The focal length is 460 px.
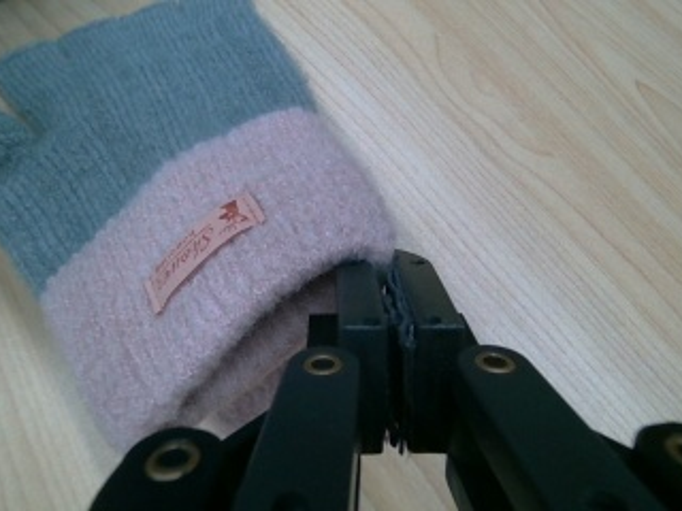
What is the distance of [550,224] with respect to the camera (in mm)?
182

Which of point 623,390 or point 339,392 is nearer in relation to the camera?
point 339,392

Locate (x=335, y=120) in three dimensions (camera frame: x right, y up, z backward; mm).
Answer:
(-2, 57, -195)

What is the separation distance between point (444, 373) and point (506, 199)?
0.412ft

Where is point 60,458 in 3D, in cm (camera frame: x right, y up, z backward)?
(-8.8, -6.4, -14.5)

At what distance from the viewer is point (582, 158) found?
0.634 ft

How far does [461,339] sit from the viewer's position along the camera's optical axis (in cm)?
7.7

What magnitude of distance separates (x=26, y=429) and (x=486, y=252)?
169 millimetres

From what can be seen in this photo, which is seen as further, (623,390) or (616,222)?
(616,222)

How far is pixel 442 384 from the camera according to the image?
0.077 m

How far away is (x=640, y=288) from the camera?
17.4 cm

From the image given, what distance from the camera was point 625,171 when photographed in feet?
0.631

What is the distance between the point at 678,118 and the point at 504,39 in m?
0.084

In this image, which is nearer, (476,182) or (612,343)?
(612,343)

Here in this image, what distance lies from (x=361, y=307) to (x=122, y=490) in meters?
0.046

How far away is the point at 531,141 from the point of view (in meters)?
0.195

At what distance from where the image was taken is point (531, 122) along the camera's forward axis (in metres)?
0.199
